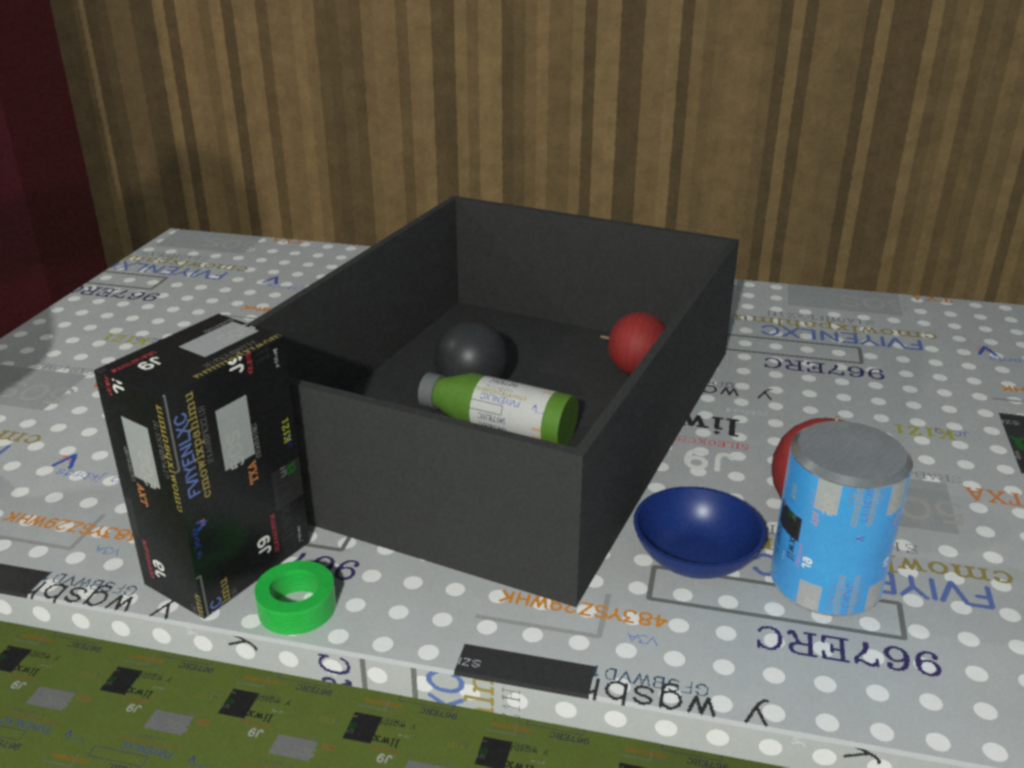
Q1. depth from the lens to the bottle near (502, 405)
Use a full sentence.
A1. Relative to the camera, the bottle near (502, 405) sits at a depth of 80.4 centimetres.

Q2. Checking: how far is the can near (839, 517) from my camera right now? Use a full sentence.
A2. The camera sees the can near (839, 517) at a depth of 60.3 centimetres.

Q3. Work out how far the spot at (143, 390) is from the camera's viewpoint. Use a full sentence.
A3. The distance between the lens and the spot at (143, 390) is 56.7 centimetres.

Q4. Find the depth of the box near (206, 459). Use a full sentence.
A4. The box near (206, 459) is at a depth of 60.3 centimetres.

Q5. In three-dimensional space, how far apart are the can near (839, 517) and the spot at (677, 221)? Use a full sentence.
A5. Measured in 3D, the distance from the can near (839, 517) to the spot at (677, 221) is 267.5 centimetres.

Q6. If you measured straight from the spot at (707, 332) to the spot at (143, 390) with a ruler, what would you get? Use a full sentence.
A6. Between the spot at (707, 332) and the spot at (143, 390), the distance is 48.8 centimetres.

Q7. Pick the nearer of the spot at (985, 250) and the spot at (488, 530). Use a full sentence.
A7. Measured from the camera, the closer of the spot at (985, 250) and the spot at (488, 530) is the spot at (488, 530).

